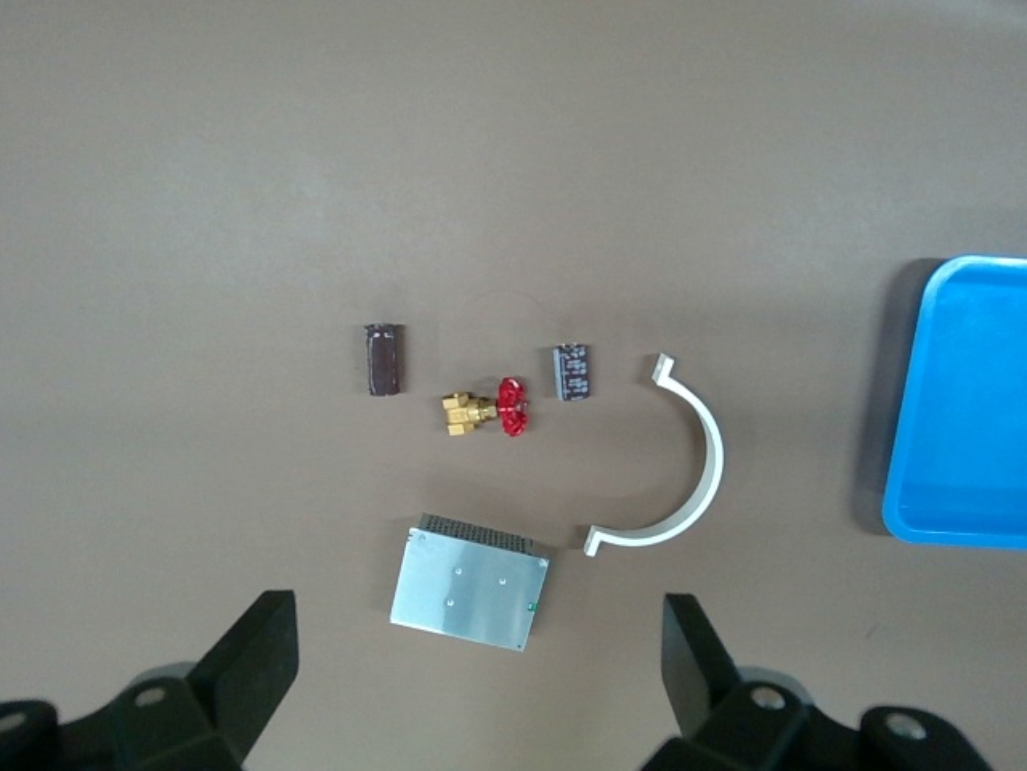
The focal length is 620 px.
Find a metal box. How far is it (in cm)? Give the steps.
Position in the image: (472, 579)
Endpoints: (401, 566), (539, 598)
Apparent span = √((539 − 401)² + (598 − 566)²) = 142 px
Real span ≈ 13.0 cm
Depth = focal length × real span / apparent span = 620 × 13.0 / 142 = 56.8 cm
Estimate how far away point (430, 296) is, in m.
0.558
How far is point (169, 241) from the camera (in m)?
0.547
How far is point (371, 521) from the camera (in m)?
0.600
